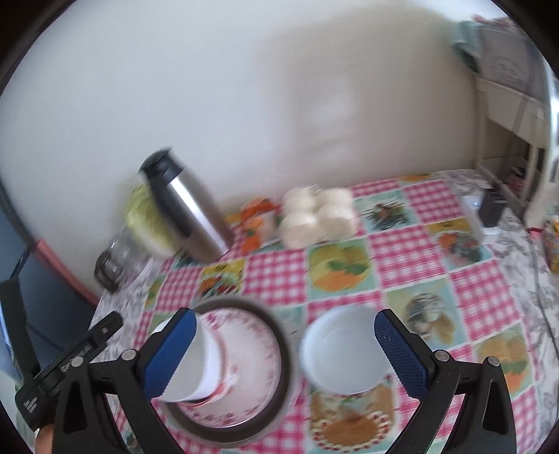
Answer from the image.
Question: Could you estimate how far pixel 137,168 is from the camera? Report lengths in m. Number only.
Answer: 0.510

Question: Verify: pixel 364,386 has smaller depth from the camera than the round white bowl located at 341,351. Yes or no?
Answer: yes

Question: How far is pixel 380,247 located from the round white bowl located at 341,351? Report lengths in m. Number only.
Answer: 0.202

